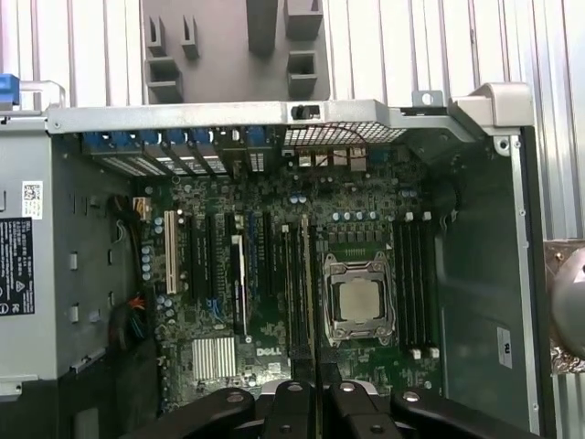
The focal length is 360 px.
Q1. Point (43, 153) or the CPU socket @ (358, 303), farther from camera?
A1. The CPU socket @ (358, 303)

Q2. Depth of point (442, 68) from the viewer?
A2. About 17.2 inches

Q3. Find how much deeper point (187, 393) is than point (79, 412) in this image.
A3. About 5.2 inches

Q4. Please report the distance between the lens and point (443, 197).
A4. About 15.0 inches

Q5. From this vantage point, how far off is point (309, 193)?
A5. About 15.7 inches

